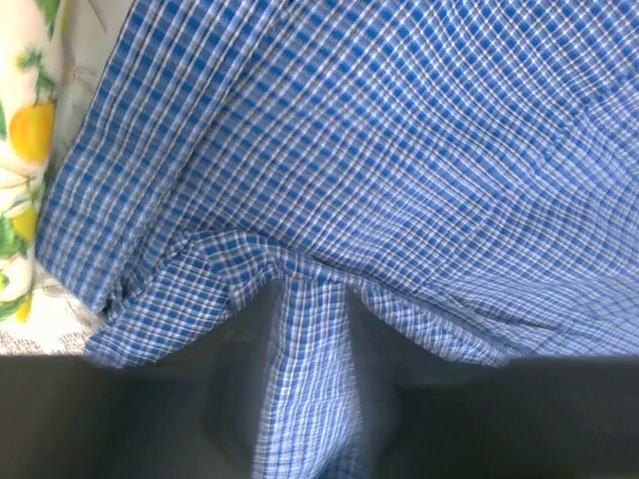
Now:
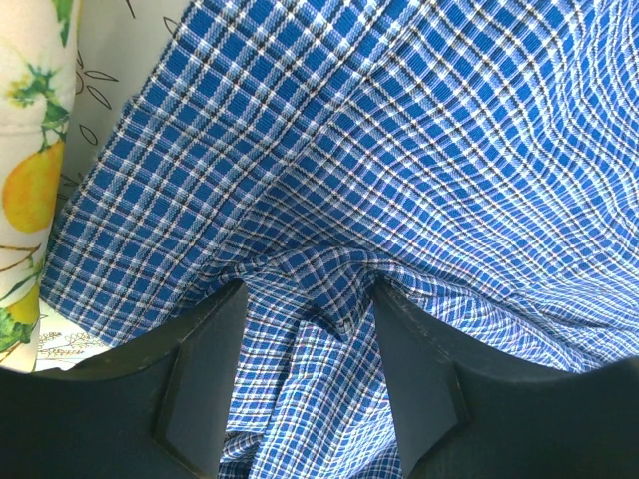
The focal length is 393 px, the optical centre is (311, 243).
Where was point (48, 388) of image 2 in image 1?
on the gripper
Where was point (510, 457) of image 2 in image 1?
on the gripper
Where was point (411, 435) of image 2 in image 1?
on the gripper
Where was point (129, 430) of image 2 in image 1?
on the gripper
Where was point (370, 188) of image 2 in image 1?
[282, 157]
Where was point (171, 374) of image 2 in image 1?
on the gripper
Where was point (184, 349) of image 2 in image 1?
on the gripper
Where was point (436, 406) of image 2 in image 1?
on the gripper
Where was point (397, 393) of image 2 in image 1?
on the gripper
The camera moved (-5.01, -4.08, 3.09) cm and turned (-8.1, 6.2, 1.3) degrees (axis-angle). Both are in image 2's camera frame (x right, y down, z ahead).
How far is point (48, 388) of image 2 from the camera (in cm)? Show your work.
Same point in image 1: it moves with the camera, so can't triangulate
Estimated depth ≈ 4.3 cm
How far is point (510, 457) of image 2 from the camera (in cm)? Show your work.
Same point in image 1: it moves with the camera, so can't triangulate
Estimated depth ≈ 5.4 cm
